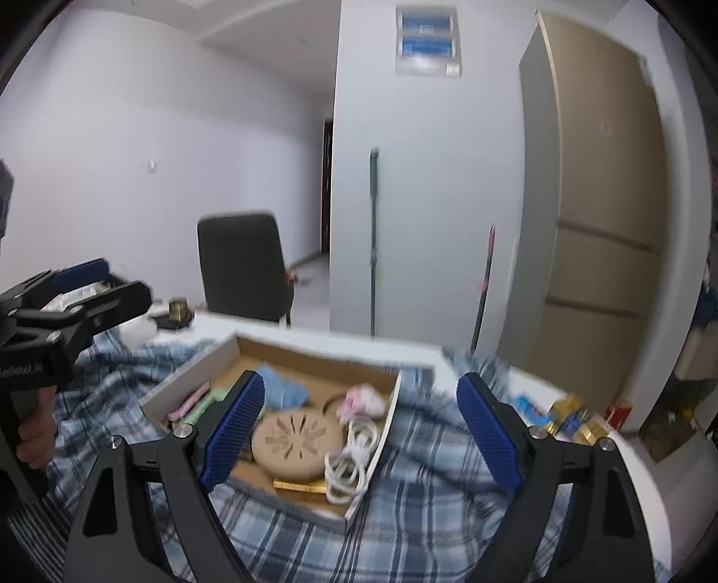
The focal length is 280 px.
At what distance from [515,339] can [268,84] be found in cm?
323.9

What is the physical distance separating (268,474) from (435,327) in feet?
4.262

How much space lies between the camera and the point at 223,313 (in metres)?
1.152

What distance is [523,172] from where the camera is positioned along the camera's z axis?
1.016m

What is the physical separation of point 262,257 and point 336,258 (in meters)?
0.462

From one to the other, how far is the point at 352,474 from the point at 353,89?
4.987 ft

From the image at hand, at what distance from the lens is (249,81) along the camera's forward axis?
1.937 meters

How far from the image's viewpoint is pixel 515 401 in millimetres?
288

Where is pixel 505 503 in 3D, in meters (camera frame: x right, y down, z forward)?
(0.115, 0.160, 0.148)

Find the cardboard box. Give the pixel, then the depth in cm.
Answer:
[216, 359], 32.9 cm

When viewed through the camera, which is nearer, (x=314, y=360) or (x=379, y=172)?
(x=314, y=360)

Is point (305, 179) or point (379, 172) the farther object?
point (305, 179)

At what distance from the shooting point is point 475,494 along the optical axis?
0.171 meters

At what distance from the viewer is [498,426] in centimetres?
7.4

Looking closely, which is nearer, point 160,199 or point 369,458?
point 369,458

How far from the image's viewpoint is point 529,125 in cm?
84.4

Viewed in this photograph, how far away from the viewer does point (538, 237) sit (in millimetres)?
841

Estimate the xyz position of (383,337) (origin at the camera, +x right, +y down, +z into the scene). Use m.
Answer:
(0.146, 0.207, 1.520)
